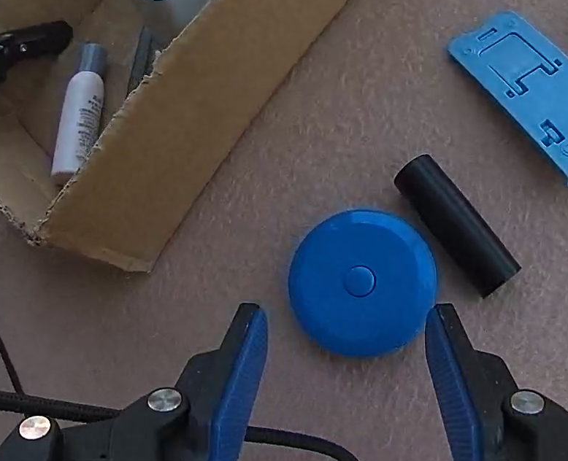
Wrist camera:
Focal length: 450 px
**Question:** Compute the depth of pixel (353, 91) in camera coordinates. (in mm) Just the number.
**Answer:** 176

**Question:** What's the depth to pixel (14, 257)? (in mm) Just the number.
**Answer:** 217

**Question:** Tell me the distance from the viewpoint to pixel (401, 47). (in mm) Just the number.
**Answer:** 174

**Question:** Pixel (176, 132) — depth? (in mm) Just the number.
**Answer:** 147

**Question:** Give me the direct distance from pixel (14, 257) to pixel (176, 132). (in mm) Just the number.
**Answer:** 141

**Question:** Estimate the distance between the camera and pixel (244, 49). (in mm) Just the number.
**Answer:** 148

**Question:** Give me the range from the camera to pixel (430, 243). (in mm) Just the number.
**Answer:** 151

